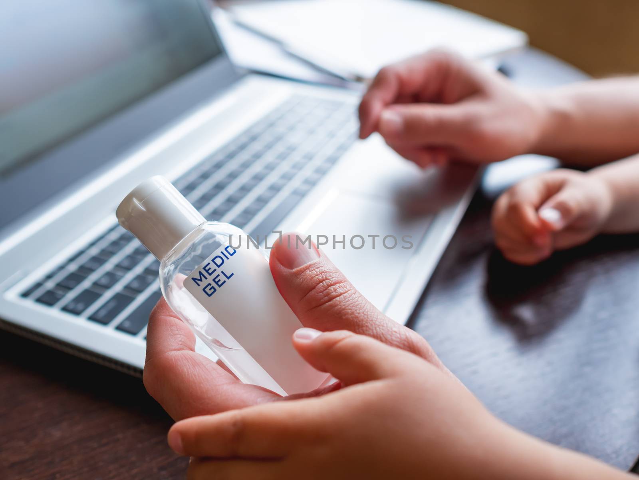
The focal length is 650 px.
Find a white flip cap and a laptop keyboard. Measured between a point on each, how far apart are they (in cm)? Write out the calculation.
White flip cap: pixel (158, 215), depth: about 24.4 cm
Laptop keyboard: pixel (217, 195), depth: about 39.1 cm
Gap in the image plane: about 1.8 cm
Depth gap = 39.1 - 24.4 = 14.7 cm
Total distance = sqrt(gap in the image plane^2 + depth gap^2) = sqrt(1.8^2 + 14.7^2) = 14.8 cm
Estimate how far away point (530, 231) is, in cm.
35.0
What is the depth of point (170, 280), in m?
0.25
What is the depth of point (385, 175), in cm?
42.5
